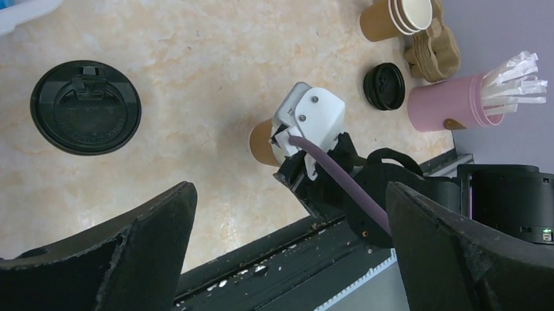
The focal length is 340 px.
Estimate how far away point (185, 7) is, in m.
0.463
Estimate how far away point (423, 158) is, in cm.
76.0
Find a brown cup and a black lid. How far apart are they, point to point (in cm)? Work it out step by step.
Brown cup: pixel (260, 134), depth ≈ 46.7 cm
Black lid: pixel (85, 105), depth ≈ 30.0 cm
Gap across the image ≈ 14.7 cm
Depth gap = 46.7 - 30.0 = 16.7 cm
Straight-line distance = √(gap across the image² + depth gap²) = √(14.7² + 16.7²) = 22.2 cm
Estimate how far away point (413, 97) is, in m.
0.732
